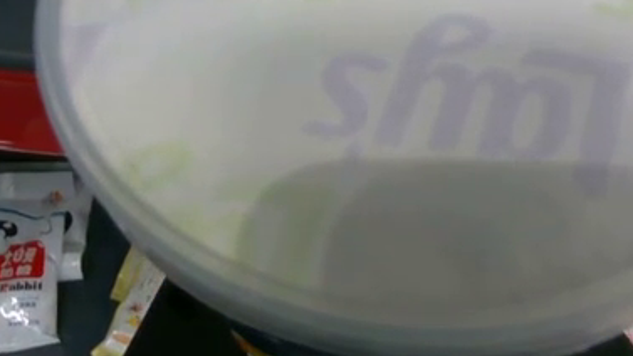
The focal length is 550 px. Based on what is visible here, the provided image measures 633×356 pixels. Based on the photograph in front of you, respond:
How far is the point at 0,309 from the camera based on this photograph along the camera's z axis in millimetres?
596

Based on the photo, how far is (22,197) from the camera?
648 millimetres

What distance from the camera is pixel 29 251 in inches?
24.50

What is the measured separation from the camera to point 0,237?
2.043ft

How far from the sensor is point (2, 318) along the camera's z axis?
59.3 centimetres
